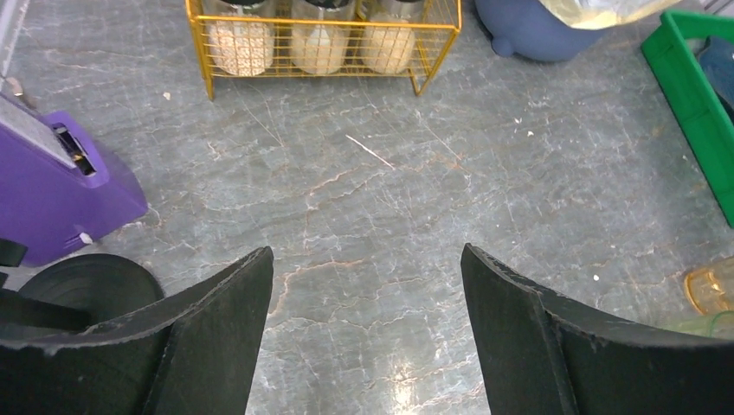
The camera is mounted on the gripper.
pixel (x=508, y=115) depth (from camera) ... 511 millimetres
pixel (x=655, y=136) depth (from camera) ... 566 millimetres
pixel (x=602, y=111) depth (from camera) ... 559 millimetres
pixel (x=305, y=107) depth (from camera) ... 440 millimetres
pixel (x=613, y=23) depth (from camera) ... 452 millimetres
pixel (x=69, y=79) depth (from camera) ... 388 millimetres
